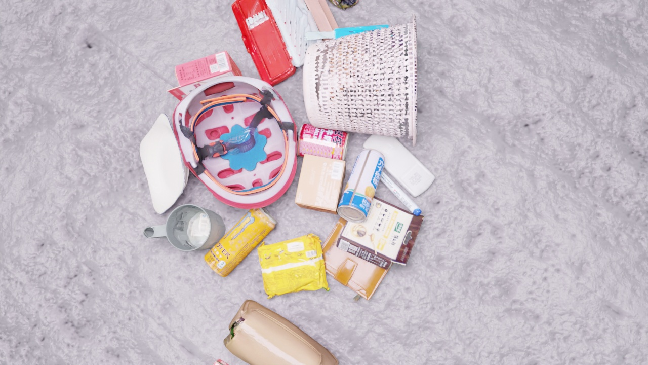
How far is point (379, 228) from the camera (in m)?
0.825
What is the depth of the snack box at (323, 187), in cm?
87.1
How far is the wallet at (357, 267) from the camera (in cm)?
88.1
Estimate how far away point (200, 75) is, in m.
0.884
